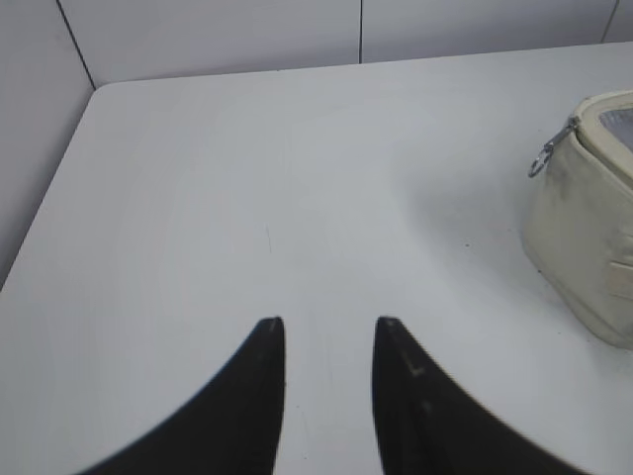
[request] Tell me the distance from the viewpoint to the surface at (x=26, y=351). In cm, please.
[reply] I'd say 40.9 centimeters.
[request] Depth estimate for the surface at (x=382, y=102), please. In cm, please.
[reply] The depth is 63.5 centimeters.
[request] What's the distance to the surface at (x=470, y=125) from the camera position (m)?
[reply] Close to 0.590 meters.
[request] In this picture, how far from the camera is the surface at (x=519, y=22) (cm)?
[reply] Looks like 73.1 centimeters.
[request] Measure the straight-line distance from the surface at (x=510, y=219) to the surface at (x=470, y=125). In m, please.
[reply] Around 0.157 meters.
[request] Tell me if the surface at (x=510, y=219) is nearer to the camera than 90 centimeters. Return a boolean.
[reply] True
